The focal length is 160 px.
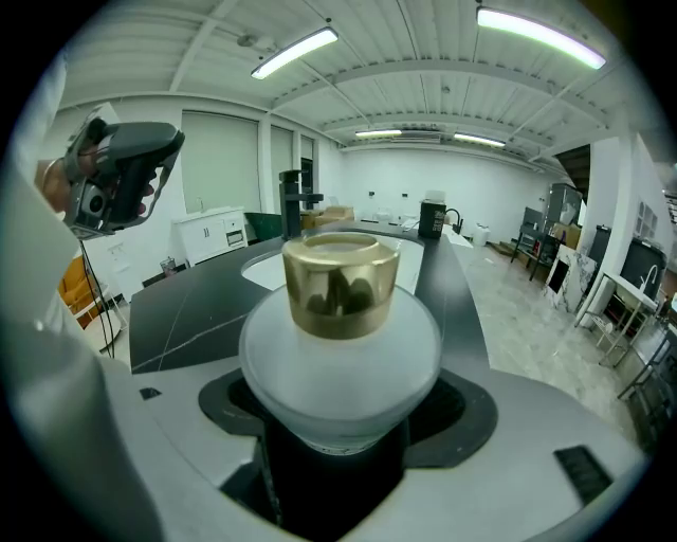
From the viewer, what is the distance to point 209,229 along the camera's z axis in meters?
1.972

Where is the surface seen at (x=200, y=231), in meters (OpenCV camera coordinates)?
(-2.063, -0.625, 1.849)

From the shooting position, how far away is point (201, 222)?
6.007 ft

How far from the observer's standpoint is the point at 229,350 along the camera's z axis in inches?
4.52

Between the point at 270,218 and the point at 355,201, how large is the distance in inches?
146.85

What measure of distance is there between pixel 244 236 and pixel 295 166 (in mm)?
2595

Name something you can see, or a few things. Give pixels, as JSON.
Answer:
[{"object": "gold cap", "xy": [340, 285]}]

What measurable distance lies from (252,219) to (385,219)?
3.927 meters

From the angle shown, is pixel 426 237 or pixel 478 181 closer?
pixel 426 237

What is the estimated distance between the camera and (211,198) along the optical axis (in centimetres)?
233.0

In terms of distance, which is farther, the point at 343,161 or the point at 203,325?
the point at 343,161

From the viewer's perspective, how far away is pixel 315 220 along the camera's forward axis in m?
3.640

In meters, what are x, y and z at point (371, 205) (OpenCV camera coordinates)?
(1.062, -2.432, 5.405)

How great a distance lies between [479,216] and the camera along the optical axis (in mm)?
3769

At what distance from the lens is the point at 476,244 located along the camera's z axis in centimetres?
374.6

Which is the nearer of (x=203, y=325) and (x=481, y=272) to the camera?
(x=203, y=325)

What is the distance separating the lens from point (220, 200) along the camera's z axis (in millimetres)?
2510

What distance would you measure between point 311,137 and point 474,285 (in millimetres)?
5217
